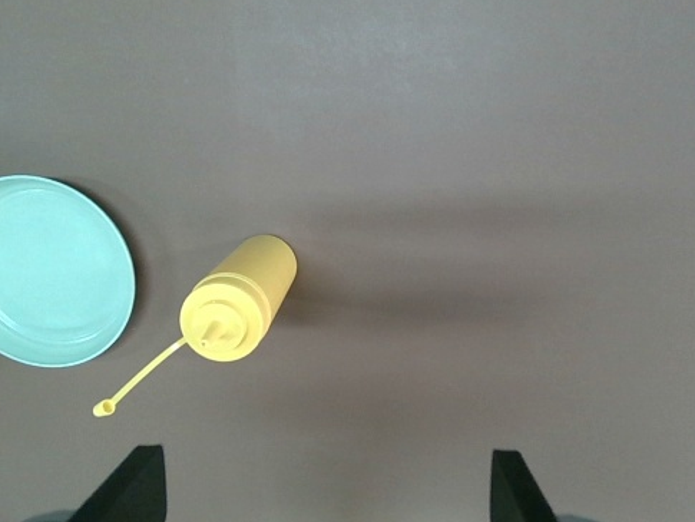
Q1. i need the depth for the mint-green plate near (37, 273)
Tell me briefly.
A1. Looks like 0.581m.

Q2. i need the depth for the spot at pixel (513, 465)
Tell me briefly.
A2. Looks like 0.133m.

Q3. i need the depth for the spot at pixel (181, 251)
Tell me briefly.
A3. Looks like 0.568m.

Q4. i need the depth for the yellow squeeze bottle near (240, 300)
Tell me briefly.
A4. Looks like 0.399m.

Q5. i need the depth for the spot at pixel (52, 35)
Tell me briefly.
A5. Looks like 0.524m.

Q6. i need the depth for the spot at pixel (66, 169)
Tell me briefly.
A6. Looks like 0.556m.

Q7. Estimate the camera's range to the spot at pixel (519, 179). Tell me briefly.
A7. 0.520m.

